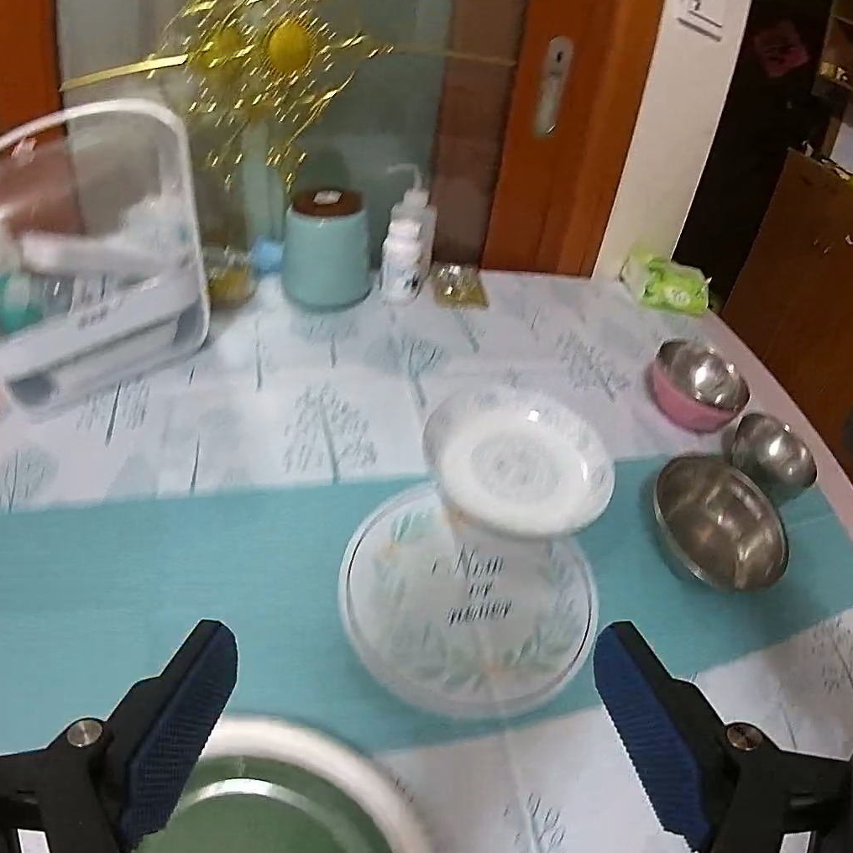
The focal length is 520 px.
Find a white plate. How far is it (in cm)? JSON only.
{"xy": [513, 457], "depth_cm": 47.6}
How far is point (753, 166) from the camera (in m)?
1.79
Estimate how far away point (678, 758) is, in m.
0.07
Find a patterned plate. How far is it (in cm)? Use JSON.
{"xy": [466, 620], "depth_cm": 37.4}
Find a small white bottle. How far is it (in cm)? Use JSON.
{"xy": [401, 253], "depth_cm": 59.0}
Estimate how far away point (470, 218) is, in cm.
69.8
